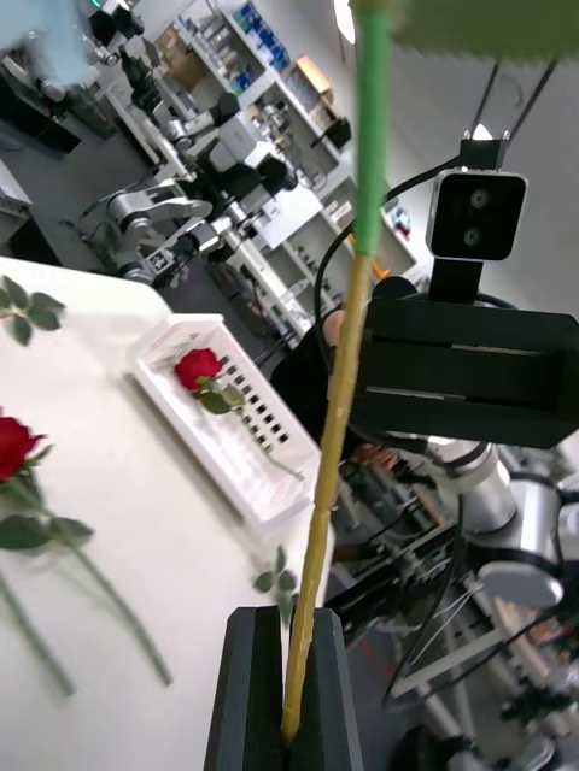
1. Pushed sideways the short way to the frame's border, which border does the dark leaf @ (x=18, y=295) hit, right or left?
Left
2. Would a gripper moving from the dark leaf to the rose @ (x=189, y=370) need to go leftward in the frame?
No
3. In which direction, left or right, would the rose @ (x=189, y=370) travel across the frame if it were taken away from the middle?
Left
